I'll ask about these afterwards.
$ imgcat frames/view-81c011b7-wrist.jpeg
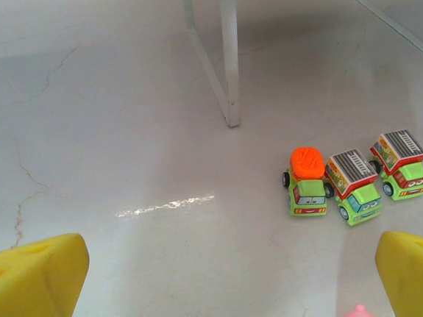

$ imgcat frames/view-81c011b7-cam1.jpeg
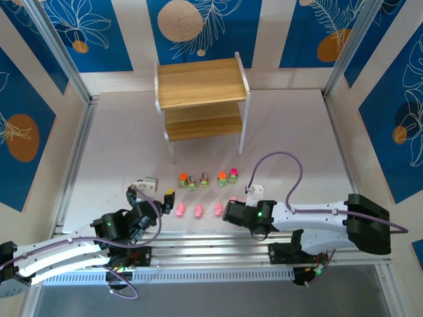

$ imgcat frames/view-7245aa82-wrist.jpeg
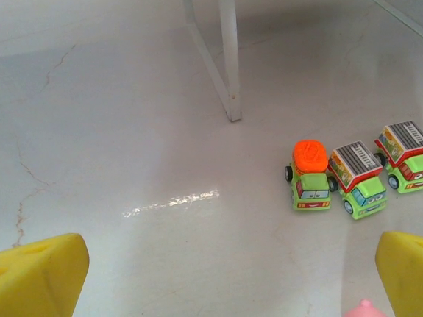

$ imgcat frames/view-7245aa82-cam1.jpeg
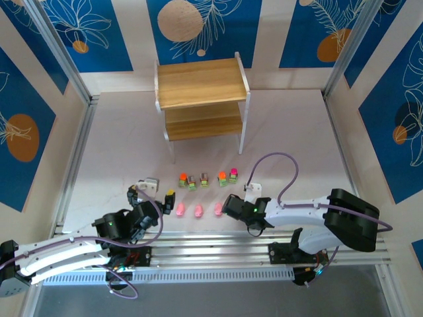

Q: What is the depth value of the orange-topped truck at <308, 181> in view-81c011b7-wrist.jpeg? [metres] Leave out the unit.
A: 0.224
